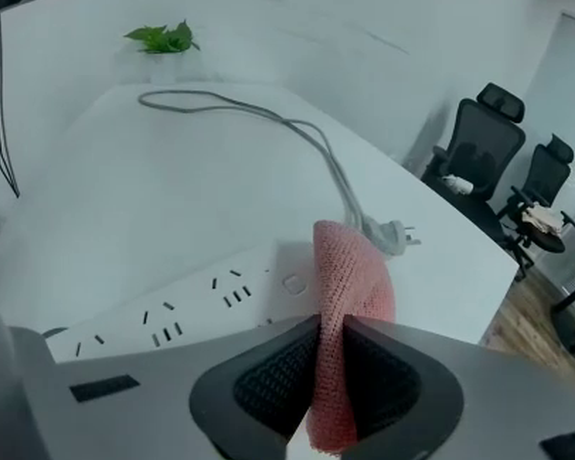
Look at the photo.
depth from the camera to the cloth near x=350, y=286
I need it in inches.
About 4.2 inches.
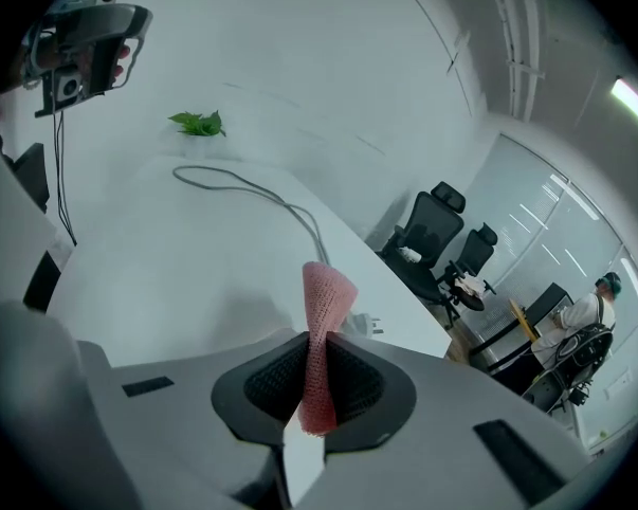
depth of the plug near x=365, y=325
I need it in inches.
About 7.1 inches.
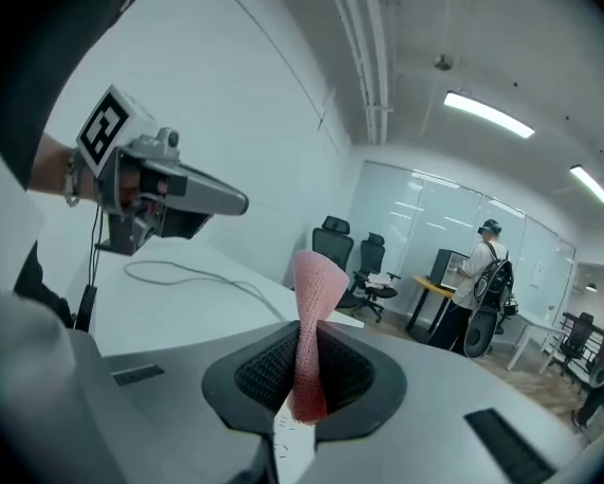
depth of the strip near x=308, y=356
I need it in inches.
About 3.4 inches.
